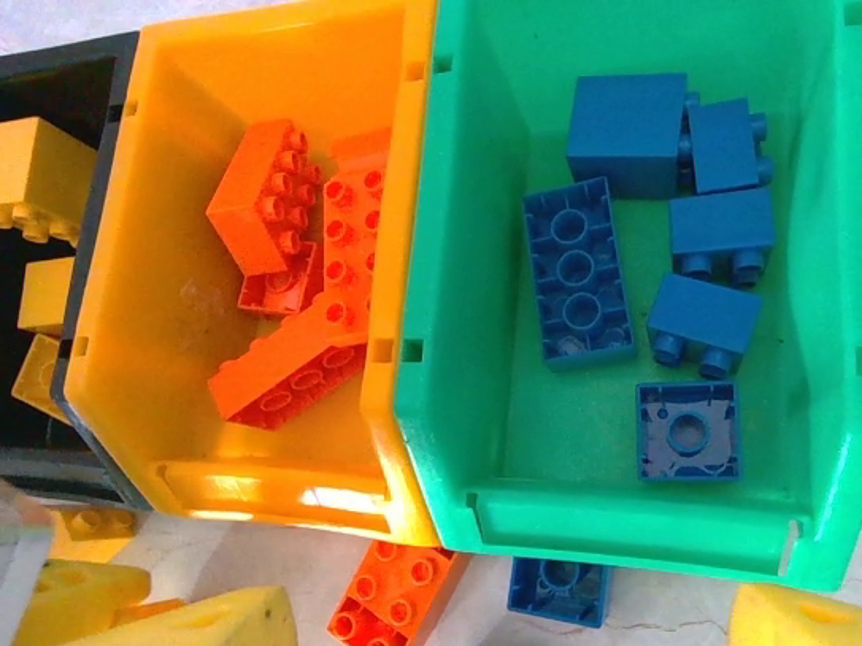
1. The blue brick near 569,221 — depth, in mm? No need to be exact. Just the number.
226
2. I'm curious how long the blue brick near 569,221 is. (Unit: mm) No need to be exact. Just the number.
66
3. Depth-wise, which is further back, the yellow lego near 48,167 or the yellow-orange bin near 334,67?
yellow lego
